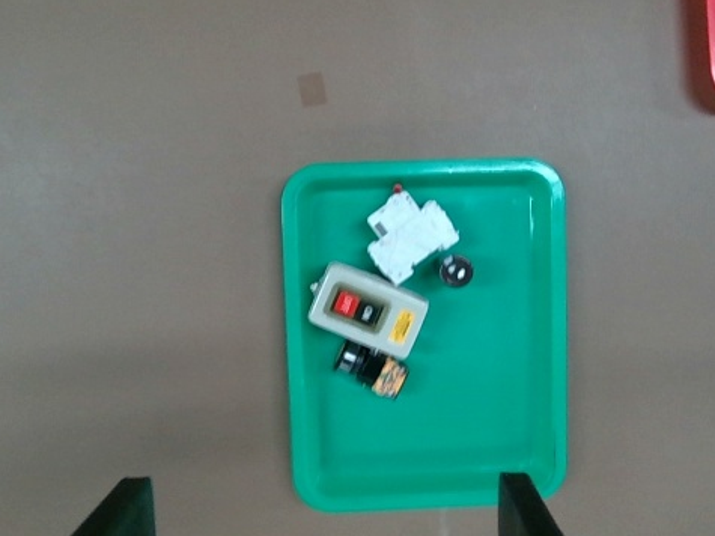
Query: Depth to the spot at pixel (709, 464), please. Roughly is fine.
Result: About 59 centimeters.
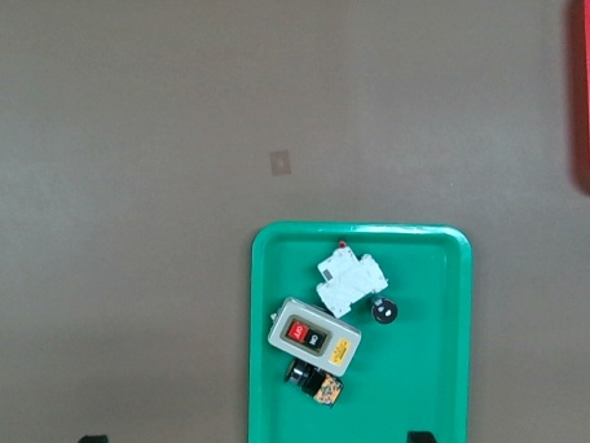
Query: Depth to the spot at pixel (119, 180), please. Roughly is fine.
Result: About 62 centimeters.
